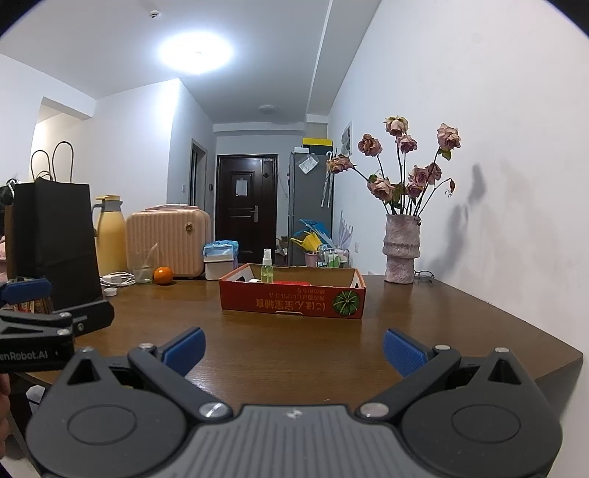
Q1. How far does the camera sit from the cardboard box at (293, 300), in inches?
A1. 23.2 inches

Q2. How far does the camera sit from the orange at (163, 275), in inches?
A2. 31.3 inches

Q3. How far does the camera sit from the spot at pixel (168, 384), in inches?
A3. 2.5 inches

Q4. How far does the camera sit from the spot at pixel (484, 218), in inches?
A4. 27.5 inches

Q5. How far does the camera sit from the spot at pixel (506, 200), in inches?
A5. 23.0 inches

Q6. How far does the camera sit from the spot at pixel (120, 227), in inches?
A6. 34.3 inches

